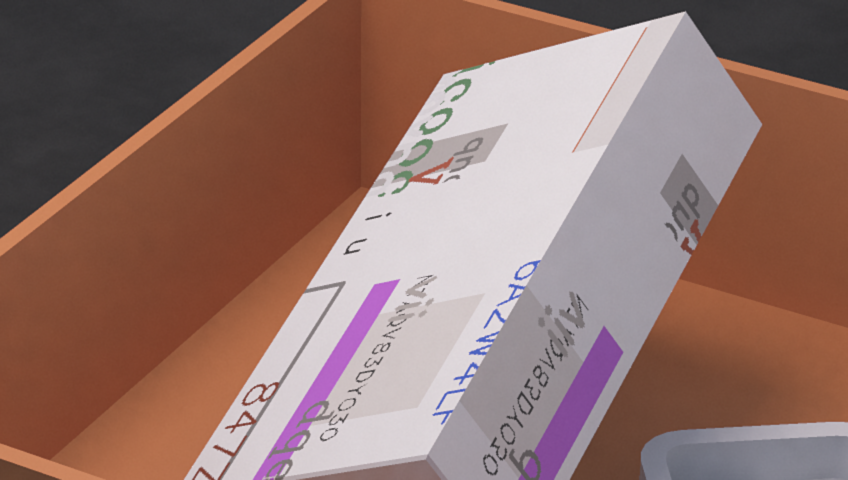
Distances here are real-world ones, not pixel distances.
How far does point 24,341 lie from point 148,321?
2.46 inches

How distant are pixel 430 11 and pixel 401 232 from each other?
0.129 m

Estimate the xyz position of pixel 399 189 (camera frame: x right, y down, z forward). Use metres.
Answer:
(-0.006, -0.013, 0.878)

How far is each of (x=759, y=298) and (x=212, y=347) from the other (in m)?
0.158

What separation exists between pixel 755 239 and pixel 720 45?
16.4cm

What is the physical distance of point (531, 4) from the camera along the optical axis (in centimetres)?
112.4

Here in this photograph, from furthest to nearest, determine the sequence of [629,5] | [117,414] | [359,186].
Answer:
[629,5], [359,186], [117,414]

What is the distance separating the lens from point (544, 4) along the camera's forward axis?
3.689 ft

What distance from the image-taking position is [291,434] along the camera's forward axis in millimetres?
808

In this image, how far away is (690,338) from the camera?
0.942m

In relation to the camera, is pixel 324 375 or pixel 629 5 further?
pixel 629 5

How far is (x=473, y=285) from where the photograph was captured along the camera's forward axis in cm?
81.3

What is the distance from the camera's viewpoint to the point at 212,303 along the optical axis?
3.107ft

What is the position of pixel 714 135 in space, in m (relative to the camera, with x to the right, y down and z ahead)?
(0.075, -0.027, 0.862)

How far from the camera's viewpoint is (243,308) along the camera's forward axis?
95.3 centimetres

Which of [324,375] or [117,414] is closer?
[324,375]

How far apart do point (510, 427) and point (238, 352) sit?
0.166 metres

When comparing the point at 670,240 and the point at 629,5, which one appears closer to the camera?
the point at 670,240

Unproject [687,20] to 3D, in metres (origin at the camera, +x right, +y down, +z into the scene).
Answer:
(0.068, -0.057, 0.861)

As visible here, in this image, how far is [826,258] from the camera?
37.04 inches

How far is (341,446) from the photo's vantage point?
789 millimetres

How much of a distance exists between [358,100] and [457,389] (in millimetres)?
233

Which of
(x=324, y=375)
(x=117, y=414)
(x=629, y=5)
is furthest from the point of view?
(x=629, y=5)
